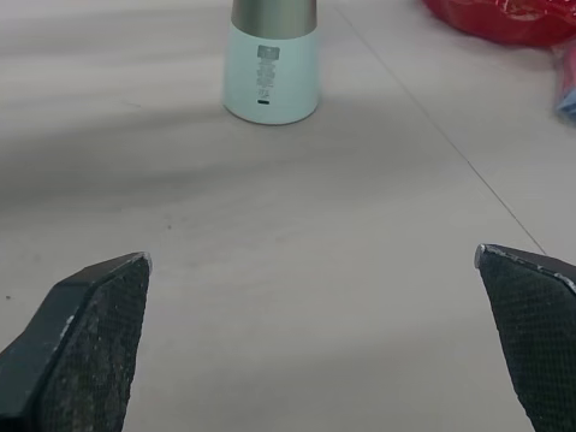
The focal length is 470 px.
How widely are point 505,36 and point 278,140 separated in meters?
0.279

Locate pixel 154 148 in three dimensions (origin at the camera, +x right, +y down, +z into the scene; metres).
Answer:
(-0.095, -0.048, 0.336)

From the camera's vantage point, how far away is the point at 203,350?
229mm

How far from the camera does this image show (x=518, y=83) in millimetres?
440

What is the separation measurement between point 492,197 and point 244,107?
18.9 cm

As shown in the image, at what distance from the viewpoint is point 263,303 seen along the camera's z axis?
0.250 meters

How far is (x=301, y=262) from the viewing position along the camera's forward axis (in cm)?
27.0

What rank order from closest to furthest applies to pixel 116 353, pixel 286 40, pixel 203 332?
pixel 116 353
pixel 203 332
pixel 286 40

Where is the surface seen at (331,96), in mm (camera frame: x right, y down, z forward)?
(36, -100, 397)

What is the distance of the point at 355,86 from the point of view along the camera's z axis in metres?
0.412

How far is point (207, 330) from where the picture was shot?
0.237m

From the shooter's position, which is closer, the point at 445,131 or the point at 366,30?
the point at 445,131

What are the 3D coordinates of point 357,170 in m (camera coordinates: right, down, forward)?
(0.049, -0.032, 0.334)

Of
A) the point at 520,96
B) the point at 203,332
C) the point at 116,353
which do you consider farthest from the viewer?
the point at 520,96

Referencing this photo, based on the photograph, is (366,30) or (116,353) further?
(366,30)

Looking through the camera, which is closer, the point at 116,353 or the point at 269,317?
the point at 116,353

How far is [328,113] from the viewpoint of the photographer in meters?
0.380

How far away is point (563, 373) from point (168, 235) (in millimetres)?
235

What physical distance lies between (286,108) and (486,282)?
277mm

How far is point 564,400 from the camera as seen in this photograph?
0.072 m

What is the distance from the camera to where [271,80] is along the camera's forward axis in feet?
1.114

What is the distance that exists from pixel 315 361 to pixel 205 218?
0.113 meters

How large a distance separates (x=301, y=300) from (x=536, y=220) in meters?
0.172
